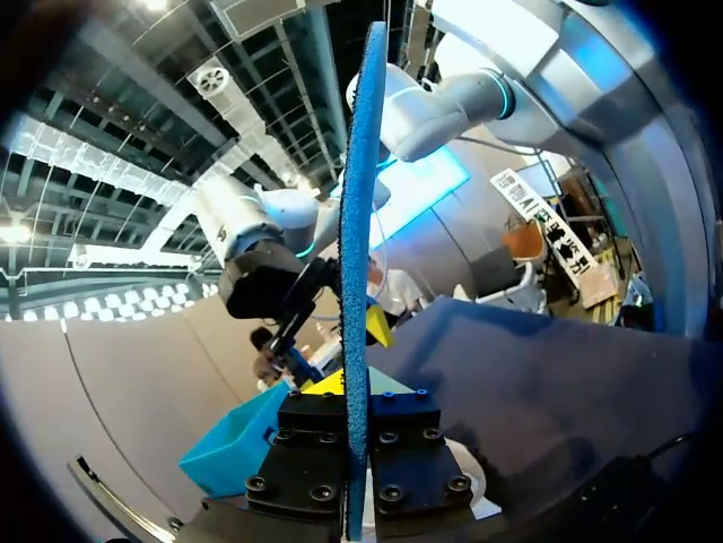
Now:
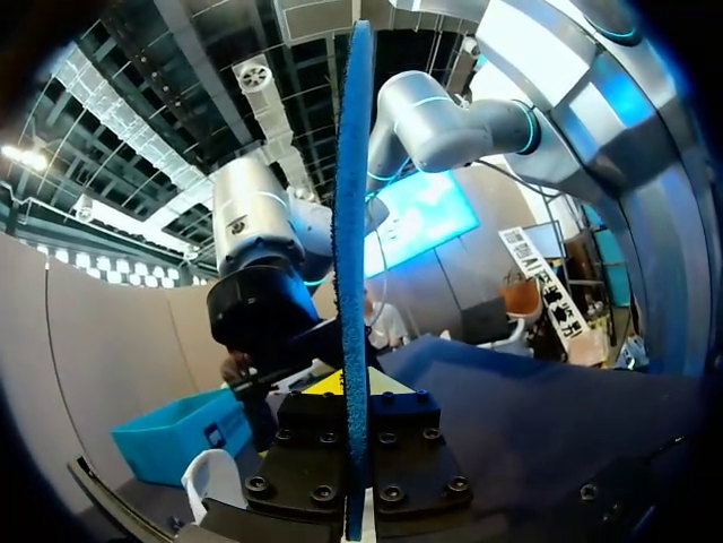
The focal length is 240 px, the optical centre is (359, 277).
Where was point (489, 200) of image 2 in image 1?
[476, 149]
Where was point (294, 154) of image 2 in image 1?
[271, 142]
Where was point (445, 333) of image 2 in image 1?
[458, 287]
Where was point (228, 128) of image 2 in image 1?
[199, 135]
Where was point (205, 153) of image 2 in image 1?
[182, 165]
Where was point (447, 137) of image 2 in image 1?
[424, 130]
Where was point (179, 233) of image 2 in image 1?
[177, 248]
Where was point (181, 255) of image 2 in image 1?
[185, 268]
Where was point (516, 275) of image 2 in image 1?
[516, 219]
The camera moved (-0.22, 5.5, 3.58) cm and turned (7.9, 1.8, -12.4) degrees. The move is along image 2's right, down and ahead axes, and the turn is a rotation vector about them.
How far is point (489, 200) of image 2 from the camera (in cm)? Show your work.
Same point in image 1: (476, 149)
Lens distortion: too large to triangulate
Depth by eye ≈ 213.7 cm
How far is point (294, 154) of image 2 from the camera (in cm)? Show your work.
Same point in image 1: (271, 142)
Lens distortion: too large to triangulate
Depth by eye ≈ 463.2 cm
